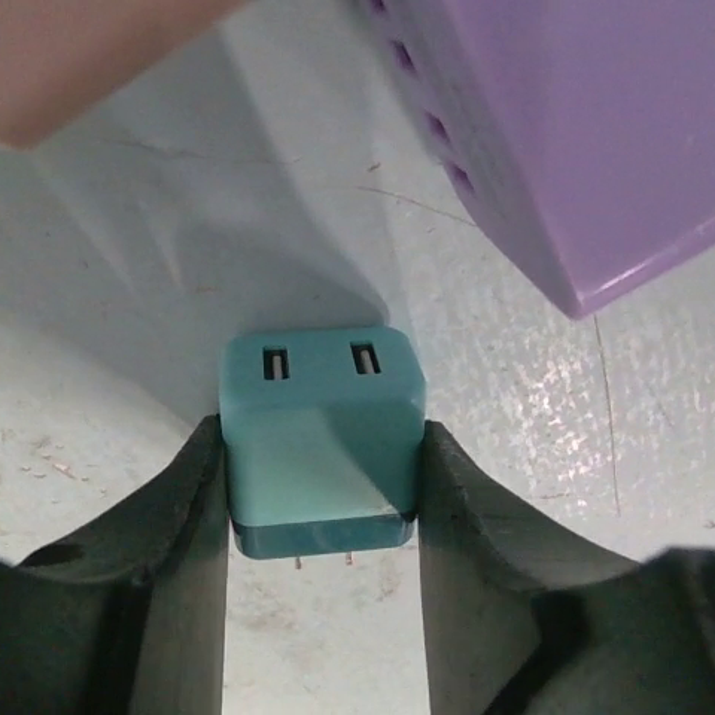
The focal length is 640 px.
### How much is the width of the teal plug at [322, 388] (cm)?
Around 3.8 cm, I'd say.

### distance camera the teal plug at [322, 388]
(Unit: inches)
Looks like 4.8 in.

